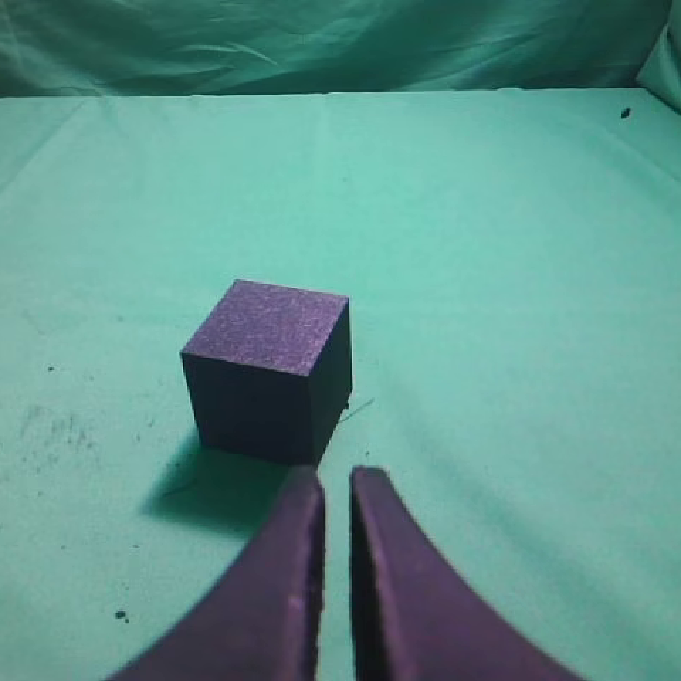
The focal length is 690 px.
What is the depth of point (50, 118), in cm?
64.7
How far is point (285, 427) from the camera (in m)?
0.285
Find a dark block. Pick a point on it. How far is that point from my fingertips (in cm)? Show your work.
Where the fingertips would meet: pixel (329, 461), depth: about 12.1 cm
Dark block: pixel (268, 358), depth: about 27.3 cm
Forward = object depth - fingertip depth = 27.3 - 12.1 = 15.2 cm
Right of the fingertips: about -2.5 cm
Down from the fingertips: about -0.9 cm
Distance = sqrt(forward^2 + right^2 + down^2) = sqrt(15.2^2 + (-2.5)^2 + (-0.9)^2) = 15.4 cm
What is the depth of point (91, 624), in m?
0.246
